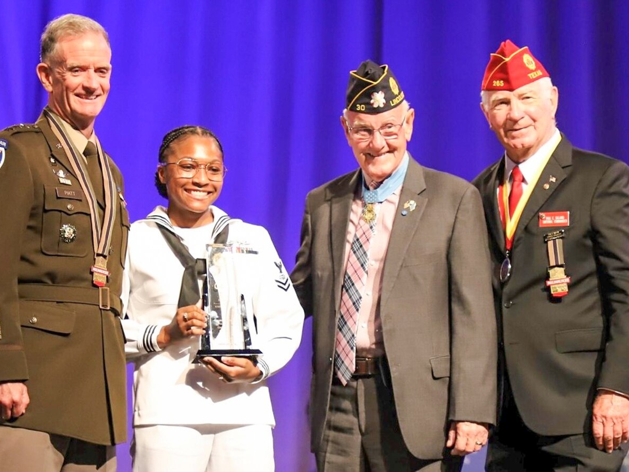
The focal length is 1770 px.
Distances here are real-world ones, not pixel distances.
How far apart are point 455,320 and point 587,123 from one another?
12.4 feet

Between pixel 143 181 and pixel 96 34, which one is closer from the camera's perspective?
pixel 96 34

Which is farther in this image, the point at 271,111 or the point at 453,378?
the point at 271,111

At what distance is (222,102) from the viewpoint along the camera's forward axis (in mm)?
8983

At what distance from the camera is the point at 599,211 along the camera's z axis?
17.2 feet

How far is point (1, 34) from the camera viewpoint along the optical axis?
8.62 meters

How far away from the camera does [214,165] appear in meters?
5.49

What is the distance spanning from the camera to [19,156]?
14.8 feet

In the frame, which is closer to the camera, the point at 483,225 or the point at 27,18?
the point at 483,225

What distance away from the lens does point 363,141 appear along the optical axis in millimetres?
5559

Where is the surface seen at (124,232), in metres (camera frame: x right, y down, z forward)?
(-0.55, -0.01, 5.12)

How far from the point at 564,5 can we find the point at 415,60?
0.80m

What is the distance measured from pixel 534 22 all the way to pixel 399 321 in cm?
401

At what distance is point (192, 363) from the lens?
5.13m

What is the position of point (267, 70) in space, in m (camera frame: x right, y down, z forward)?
(-0.24, -0.84, 9.02)

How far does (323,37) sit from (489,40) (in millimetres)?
845

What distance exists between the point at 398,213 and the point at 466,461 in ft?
8.08

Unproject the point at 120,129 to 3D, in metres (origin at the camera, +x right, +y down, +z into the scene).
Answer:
(-0.97, -0.53, 8.85)

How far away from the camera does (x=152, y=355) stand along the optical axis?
5140mm

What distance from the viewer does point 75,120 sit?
16.4ft

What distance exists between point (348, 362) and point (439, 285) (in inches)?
14.0
